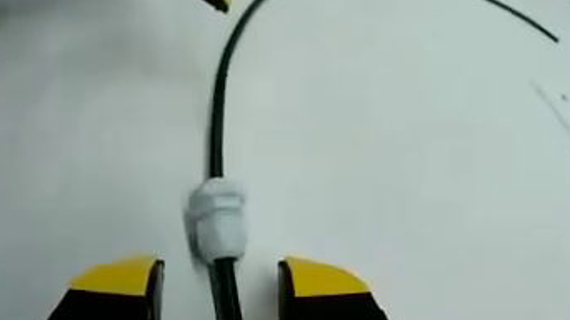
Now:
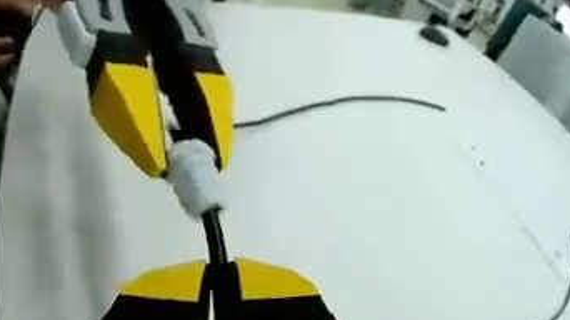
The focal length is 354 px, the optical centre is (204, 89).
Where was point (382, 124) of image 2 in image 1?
[432, 51]
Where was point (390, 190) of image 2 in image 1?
[438, 171]
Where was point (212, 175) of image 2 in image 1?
moved
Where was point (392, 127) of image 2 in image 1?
[448, 57]
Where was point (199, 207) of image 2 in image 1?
moved
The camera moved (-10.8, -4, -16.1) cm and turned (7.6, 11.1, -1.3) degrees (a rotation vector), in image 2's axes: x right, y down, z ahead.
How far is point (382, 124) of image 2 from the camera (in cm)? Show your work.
Same point in image 1: (432, 51)
Lens distortion: too large to triangulate
Estimated depth ≈ 44.0 cm
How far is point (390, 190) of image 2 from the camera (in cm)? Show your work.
Same point in image 1: (438, 171)
Lens distortion: too large to triangulate
Estimated depth ≈ 34.0 cm
